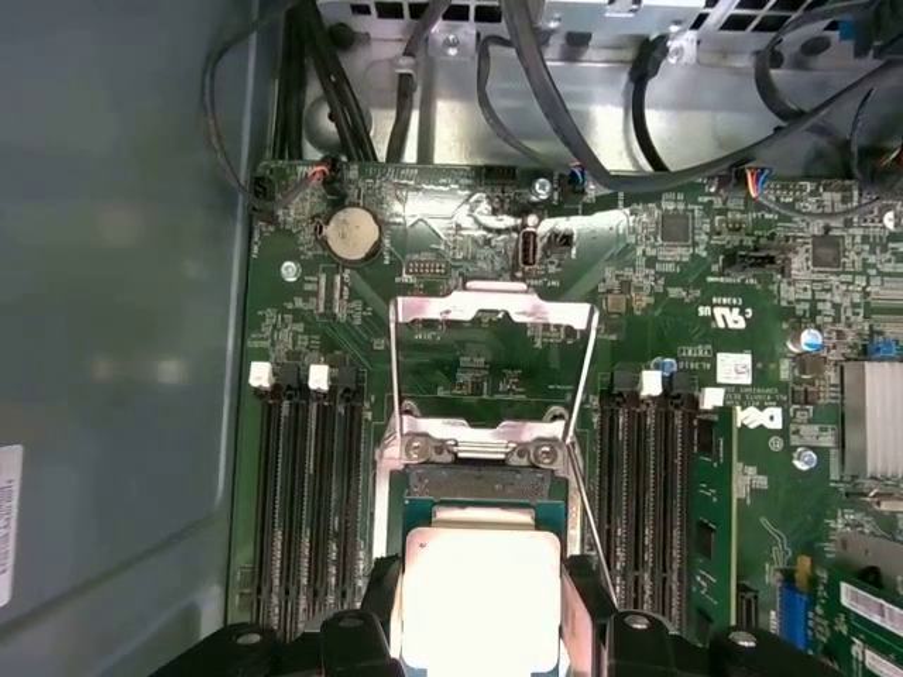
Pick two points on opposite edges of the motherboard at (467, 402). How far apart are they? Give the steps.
Real size ≈ 22.7 cm
Edge pixels: (240, 397), (848, 413)
Size in pixels = sqrt((848 - 240)^2 + (413 - 397)^2) = 608 px
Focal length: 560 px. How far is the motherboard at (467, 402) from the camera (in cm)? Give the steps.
Distance = focal length * real size / size in pixels = 560 * 22.7 / 608 = 20.9 cm
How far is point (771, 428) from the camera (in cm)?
20.7
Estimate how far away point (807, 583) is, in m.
0.19
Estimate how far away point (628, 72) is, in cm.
23.2
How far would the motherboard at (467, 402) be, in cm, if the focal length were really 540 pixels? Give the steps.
Distance = focal length * real size / size in pixels = 540 * 22.7 / 608 = 20.2 cm
